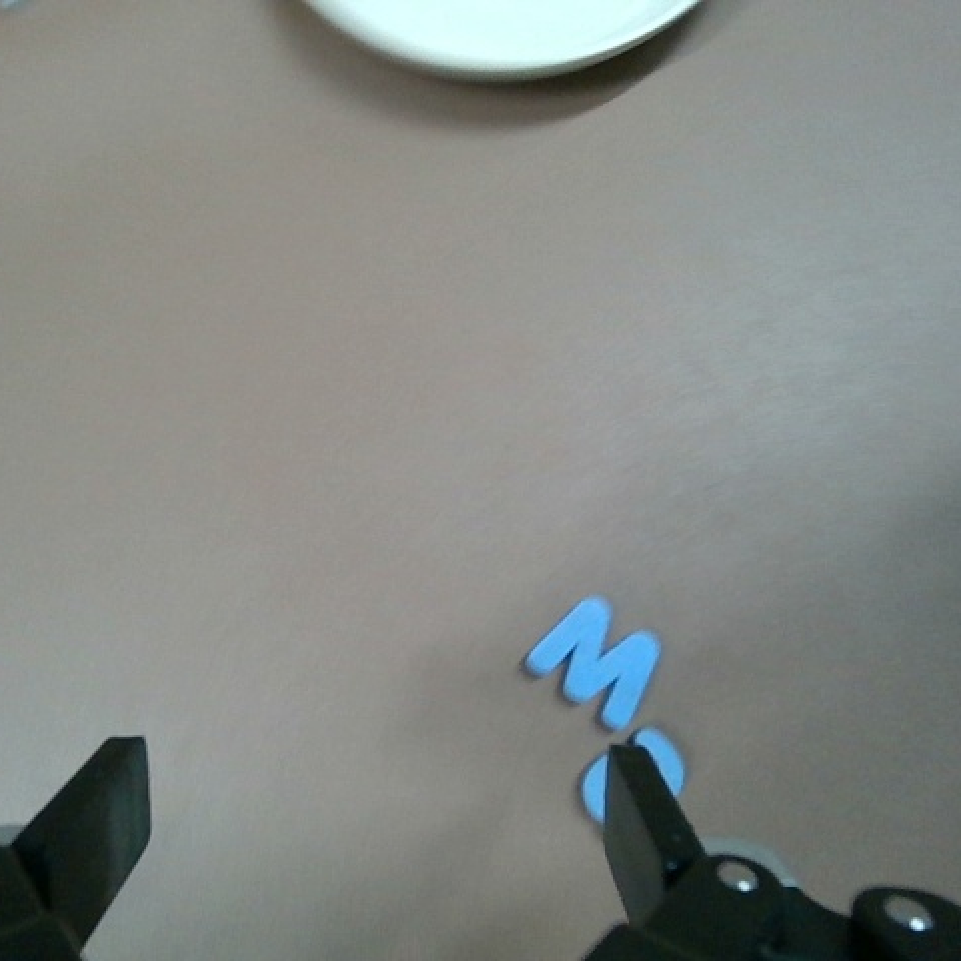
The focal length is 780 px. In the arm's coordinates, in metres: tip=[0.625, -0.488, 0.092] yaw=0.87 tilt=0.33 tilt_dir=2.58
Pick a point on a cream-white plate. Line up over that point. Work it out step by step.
Cream-white plate: pixel (457, 39)
Going straight down, the gripper lands at: (411, 743)
Error right in the image ≈ 0.024 m
Error up in the image ≈ 0.257 m
Image right, in the arm's axes = (cos(yaw), sin(yaw)) = (cos(0.87), sin(0.87)) = (0.645, 0.764)
Image up, in the arm's axes = (-sin(yaw), cos(yaw)) = (-0.764, 0.645)
Move = error right · image right + error up · image up = 0.024 · (0.645, 0.764) + 0.257 · (-0.764, 0.645) = (-0.181, 0.184) m
New position = tip + move = (0.625, -0.488) + (-0.181, 0.184) = (0.444, -0.304) m
Distance to move = √((-0.181)² + 0.184²) = 0.258 m
Lined up before moving (within 0.02 m)? 0.258 ≥ 0.02, so no
